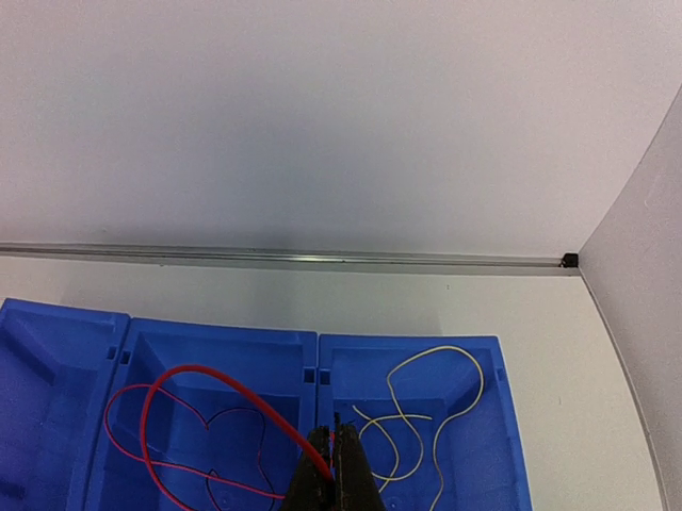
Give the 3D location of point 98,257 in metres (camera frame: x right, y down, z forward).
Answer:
(-0.336, 0.001, 0.451)

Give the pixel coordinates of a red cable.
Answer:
(192, 369)

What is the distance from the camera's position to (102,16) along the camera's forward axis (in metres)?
0.250

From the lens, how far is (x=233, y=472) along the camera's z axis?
0.288 metres

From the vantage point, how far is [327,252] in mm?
506

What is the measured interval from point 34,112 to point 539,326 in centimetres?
69.2

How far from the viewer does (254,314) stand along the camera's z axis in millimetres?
410

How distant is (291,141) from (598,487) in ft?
1.733

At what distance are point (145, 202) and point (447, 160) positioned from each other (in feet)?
1.238

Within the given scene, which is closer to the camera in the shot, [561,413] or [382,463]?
[382,463]

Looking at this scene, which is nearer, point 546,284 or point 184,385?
point 184,385

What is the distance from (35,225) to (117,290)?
0.692ft

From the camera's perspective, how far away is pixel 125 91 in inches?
12.35

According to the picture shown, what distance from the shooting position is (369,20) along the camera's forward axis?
0.935 feet

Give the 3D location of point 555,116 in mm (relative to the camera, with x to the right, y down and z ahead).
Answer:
(261, -164, 355)

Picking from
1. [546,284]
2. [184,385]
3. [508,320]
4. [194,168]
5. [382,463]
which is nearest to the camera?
[382,463]

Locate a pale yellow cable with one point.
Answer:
(438,348)

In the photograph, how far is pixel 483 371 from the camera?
0.920 feet

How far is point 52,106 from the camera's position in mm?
310
